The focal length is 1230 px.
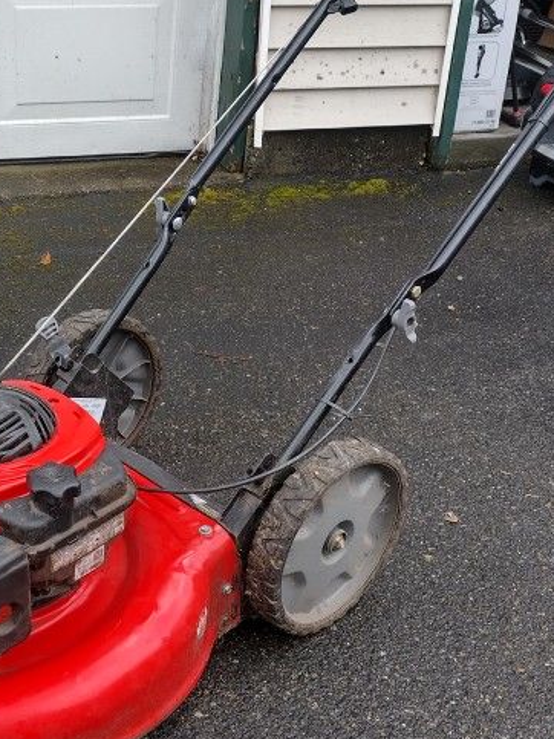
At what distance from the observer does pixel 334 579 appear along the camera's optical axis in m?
2.23

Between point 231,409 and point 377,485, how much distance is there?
2.82ft

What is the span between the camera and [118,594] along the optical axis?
6.36 feet

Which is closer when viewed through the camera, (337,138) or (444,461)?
(444,461)

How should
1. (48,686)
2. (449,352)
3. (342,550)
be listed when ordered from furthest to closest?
(449,352) > (342,550) > (48,686)

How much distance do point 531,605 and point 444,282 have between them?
160cm

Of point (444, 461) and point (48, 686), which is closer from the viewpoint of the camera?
point (48, 686)

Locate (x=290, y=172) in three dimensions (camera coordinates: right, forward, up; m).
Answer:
(0.04, 4.39, 0.68)

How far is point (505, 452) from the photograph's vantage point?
2937 mm

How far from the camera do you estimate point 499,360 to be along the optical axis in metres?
3.37

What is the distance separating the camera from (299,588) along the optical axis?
217cm

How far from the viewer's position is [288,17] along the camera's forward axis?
4.09m

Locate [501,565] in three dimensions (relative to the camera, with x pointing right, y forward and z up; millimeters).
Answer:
(453, 2531, -400)

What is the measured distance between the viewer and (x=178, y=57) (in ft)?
14.0

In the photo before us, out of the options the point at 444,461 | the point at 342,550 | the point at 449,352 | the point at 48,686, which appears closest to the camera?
the point at 48,686

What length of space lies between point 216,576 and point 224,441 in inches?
34.8

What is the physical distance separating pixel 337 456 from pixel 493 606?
1.85ft

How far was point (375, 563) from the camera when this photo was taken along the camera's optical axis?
2.30 meters

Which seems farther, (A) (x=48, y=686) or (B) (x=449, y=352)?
(B) (x=449, y=352)

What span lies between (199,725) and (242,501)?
1.27ft

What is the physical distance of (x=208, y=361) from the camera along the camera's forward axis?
10.6 feet

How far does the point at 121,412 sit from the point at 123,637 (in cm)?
80

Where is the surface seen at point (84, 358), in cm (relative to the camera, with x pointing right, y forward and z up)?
(-37, 235, 2)
